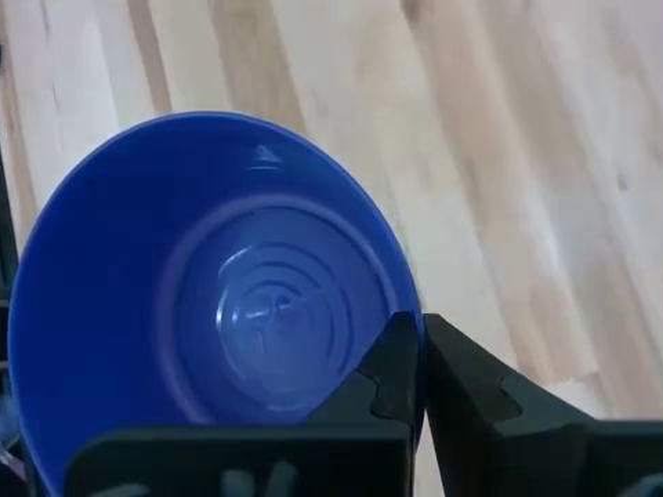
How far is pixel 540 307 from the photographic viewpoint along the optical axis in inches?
10.26

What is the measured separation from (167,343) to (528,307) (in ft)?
0.666

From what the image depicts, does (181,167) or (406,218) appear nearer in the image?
(181,167)

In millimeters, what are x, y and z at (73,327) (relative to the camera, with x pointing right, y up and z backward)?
(-79, -24, -145)

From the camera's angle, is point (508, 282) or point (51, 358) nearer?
point (51, 358)

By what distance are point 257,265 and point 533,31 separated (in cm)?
25.2

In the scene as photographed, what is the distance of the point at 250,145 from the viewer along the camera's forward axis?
13.0 cm

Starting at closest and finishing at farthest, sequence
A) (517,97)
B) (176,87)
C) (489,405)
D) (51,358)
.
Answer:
(489,405)
(51,358)
(517,97)
(176,87)

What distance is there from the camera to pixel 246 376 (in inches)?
6.07

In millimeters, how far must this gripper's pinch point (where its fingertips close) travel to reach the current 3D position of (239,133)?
71

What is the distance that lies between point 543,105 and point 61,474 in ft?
0.976

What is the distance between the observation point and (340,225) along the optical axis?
0.142 metres

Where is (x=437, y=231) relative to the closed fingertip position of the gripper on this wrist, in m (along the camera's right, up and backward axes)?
(0.046, 0.030, -0.174)

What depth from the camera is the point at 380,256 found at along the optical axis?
0.441ft

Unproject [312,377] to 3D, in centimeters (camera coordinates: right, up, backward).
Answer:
(-0.6, -4.2, -14.7)

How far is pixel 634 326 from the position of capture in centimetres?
24.7

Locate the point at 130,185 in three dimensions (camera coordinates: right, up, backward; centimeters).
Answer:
(-6.0, 1.9, -14.2)

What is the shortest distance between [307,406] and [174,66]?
0.945 ft

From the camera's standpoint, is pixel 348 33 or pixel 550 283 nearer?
pixel 550 283

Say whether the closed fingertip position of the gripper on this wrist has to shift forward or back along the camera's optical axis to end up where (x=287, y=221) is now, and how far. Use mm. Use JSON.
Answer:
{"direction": "forward", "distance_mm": 42}

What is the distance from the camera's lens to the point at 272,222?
151 millimetres

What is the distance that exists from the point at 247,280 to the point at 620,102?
0.257m

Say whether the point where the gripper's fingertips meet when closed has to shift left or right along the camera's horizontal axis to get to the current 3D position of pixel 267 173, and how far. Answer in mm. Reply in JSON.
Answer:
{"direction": "left", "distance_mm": 40}

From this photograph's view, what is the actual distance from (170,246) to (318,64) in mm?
209

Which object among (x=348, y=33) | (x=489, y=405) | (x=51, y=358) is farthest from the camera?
(x=348, y=33)

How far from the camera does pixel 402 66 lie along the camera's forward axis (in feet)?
0.987

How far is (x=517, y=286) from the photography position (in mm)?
265
